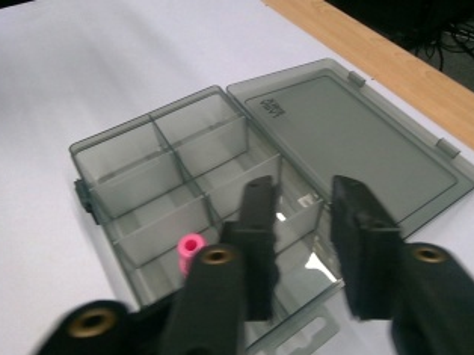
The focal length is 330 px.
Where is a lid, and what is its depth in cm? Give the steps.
Pixel: (335, 127)
Endpoints: (262, 77), (440, 211)
Size in the image = sqrt((440 - 262)**2 + (211 - 77)**2) = 223 px
True size ~ 20.1 cm
Depth = focal length * true size / size in the image = 330 * 20.1 / 223 = 29.7 cm
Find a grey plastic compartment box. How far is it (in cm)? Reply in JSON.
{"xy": [299, 126], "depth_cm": 30.2}
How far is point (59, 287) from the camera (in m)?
0.227
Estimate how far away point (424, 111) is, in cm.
35.9
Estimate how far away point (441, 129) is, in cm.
31.6
